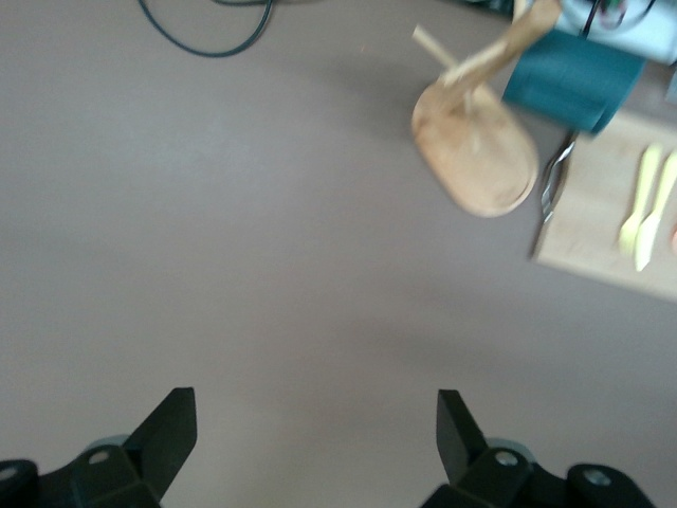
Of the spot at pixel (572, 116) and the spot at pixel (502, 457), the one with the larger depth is the spot at pixel (572, 116).
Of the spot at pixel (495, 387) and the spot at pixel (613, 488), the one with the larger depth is the spot at pixel (495, 387).
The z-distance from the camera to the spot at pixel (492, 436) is 26.0 in.
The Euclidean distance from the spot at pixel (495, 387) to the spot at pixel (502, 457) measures 23.7 in.
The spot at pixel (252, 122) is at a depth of 23.4 in.
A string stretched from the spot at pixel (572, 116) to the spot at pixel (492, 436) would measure 20.1 in.
